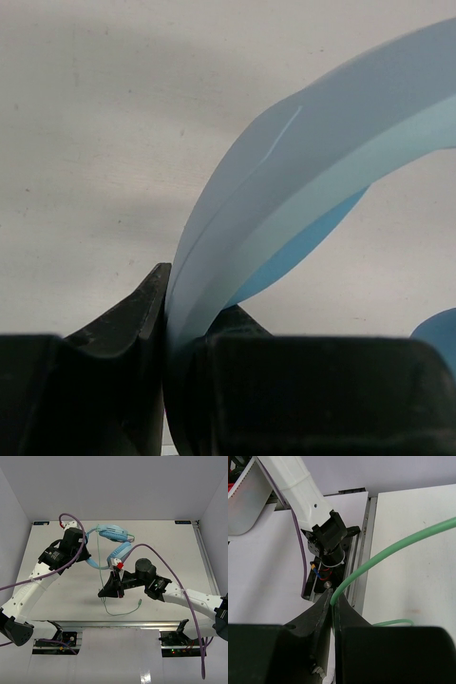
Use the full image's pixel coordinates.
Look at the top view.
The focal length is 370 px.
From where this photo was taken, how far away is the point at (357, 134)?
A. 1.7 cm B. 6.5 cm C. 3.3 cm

B.

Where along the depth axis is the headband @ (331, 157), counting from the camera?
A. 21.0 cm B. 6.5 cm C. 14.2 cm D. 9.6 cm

B.

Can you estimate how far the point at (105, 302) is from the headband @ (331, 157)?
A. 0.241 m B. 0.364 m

B.

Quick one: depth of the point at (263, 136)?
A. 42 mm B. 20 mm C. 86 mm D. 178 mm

C.

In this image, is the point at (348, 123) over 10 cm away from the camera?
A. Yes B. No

B.

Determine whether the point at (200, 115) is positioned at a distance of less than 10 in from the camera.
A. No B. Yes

A.

